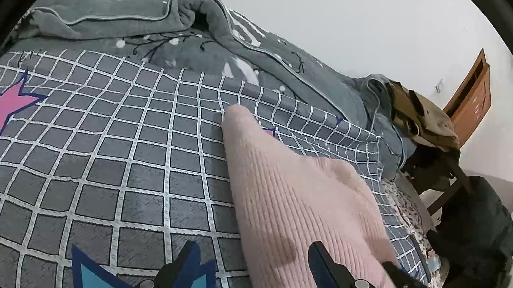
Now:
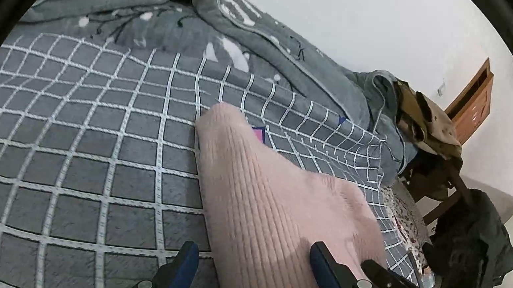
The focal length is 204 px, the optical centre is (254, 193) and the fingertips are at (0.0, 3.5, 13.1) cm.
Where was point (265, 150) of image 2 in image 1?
[275, 146]
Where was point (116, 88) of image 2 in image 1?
[158, 98]
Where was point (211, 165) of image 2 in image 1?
[235, 158]
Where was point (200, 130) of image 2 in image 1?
[225, 130]
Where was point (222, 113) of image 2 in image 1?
[240, 118]
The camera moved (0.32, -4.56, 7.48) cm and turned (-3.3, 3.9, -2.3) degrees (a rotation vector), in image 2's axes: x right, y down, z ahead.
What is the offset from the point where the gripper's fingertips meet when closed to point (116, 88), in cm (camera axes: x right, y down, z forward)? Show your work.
Match in image 1: (158, 98)
Lens distortion: too large to triangulate
Estimated depth ≈ 18.5 cm
Right of the camera ≈ -17.2 cm
Down from the camera ≈ -13.1 cm
Offset = (right, down, depth) - fingertips = (-17.2, -13.1, 18.5) - (0.0, 3.5, 13.1) = (-17.2, -16.6, 5.4) cm
Would the fingertips close on that exact spot? no
